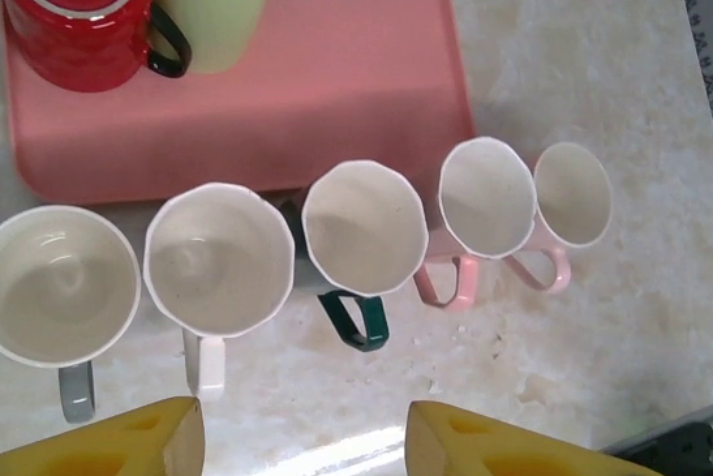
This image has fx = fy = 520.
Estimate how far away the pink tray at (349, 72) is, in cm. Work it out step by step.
True span ≈ 38.8 cm
Opposite edges: (10, 126), (458, 46)
Apparent span = √((458 − 10)² + (126 − 46)²) = 455 px
Distance = focal length × true span ÷ apparent span = 520 × 38.8 ÷ 455 = 44.3 cm
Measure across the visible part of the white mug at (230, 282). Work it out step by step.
True span ≈ 7.7 cm
Opposite edges: (163, 311), (292, 256)
Apparent span = √((292 − 163)² + (311 − 256)²) = 140 px
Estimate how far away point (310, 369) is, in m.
0.403
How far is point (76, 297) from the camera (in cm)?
34.3
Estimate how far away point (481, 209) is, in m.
0.386
